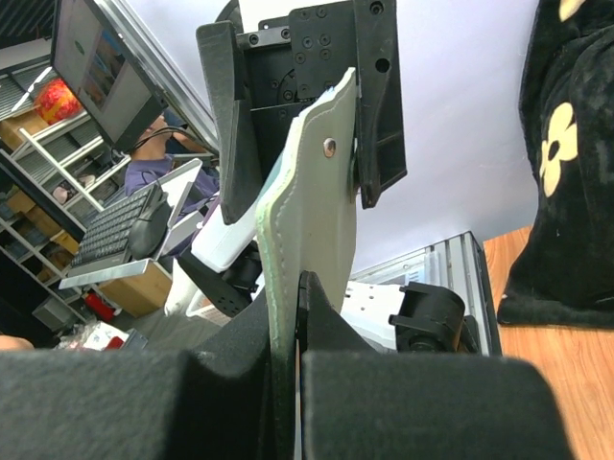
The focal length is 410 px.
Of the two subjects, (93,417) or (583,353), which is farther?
(583,353)

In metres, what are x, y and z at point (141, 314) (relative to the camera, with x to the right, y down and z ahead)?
(-1.684, 0.864, 4.223)

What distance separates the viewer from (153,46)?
2.226 feet

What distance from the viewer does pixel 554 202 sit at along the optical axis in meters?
0.494

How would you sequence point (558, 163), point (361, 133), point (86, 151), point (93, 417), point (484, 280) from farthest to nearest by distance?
point (86, 151), point (484, 280), point (558, 163), point (361, 133), point (93, 417)

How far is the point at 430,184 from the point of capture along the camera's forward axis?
725mm

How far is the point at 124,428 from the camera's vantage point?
0.030 m

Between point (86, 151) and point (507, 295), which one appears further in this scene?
point (86, 151)

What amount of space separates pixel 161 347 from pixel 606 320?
3309mm

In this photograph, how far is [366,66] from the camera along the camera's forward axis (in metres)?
0.211

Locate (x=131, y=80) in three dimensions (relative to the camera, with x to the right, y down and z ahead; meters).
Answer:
(-0.245, -0.210, 0.578)

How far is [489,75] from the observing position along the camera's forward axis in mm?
601

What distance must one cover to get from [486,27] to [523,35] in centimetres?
5.1

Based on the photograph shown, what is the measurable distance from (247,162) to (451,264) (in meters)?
0.581

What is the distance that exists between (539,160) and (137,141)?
0.649m

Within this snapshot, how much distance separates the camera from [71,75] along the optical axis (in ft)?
2.365

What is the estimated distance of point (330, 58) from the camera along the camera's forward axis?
236 mm
